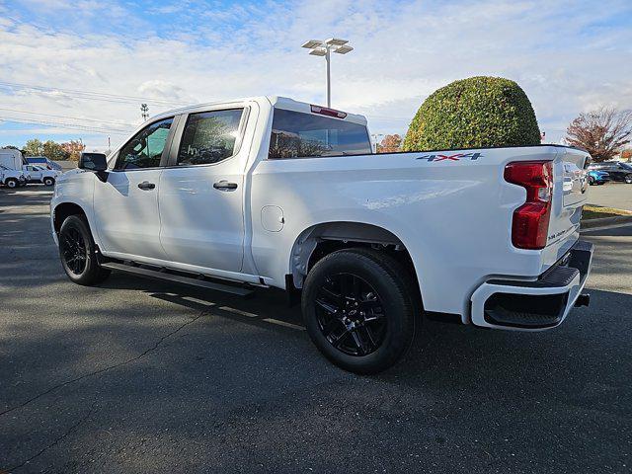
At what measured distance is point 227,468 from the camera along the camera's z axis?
2154 mm

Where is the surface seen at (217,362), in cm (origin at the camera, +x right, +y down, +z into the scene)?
(-72, 92, 328)

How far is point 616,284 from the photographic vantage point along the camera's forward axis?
522 cm

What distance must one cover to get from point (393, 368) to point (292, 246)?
1128 millimetres

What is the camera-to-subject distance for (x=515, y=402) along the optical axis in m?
2.72

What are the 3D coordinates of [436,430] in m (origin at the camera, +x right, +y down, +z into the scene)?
(0.66, 1.06, 2.45)

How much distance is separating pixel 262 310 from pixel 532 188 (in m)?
2.80

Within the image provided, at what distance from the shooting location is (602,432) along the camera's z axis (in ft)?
7.88

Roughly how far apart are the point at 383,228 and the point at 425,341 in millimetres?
1264

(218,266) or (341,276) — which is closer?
(341,276)

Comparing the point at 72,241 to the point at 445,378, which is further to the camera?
the point at 72,241

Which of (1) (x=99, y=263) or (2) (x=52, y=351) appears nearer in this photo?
(2) (x=52, y=351)

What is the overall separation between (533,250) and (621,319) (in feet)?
7.90

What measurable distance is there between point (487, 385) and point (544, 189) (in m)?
1.35

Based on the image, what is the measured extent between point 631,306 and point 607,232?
18.8ft

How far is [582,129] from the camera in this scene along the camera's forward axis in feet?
137

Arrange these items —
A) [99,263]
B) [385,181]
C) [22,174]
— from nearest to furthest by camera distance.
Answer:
[385,181] → [99,263] → [22,174]

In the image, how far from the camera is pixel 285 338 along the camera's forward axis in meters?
3.71

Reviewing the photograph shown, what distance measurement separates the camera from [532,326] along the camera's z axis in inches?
96.5

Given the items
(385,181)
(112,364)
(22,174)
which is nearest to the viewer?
(385,181)

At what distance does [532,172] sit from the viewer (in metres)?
2.34

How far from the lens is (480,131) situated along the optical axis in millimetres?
8617

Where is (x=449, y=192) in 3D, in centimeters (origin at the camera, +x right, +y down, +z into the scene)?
(76, -25, 253)
